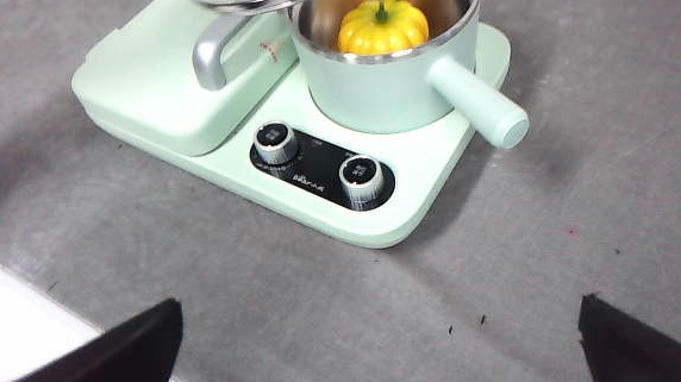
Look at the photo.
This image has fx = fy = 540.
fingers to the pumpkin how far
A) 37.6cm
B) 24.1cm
A
